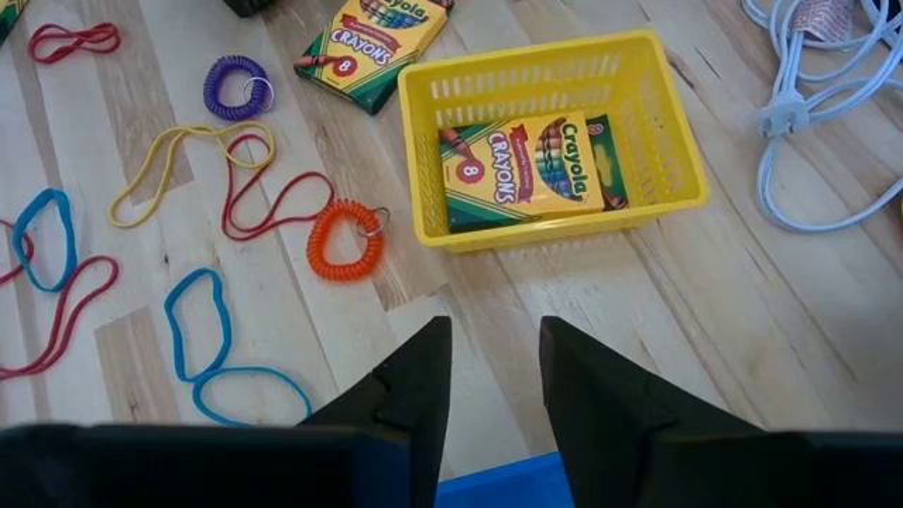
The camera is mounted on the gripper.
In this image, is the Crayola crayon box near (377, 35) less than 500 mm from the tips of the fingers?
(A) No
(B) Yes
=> B
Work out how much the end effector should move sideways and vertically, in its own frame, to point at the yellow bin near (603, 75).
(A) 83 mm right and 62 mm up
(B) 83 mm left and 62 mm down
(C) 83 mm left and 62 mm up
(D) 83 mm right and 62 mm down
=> A
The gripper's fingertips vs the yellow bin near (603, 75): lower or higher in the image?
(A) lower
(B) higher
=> A
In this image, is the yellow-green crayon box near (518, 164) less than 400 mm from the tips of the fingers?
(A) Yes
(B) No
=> A
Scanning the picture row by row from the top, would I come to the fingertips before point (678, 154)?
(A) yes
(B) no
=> B
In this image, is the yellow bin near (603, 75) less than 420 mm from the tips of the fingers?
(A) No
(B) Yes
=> B
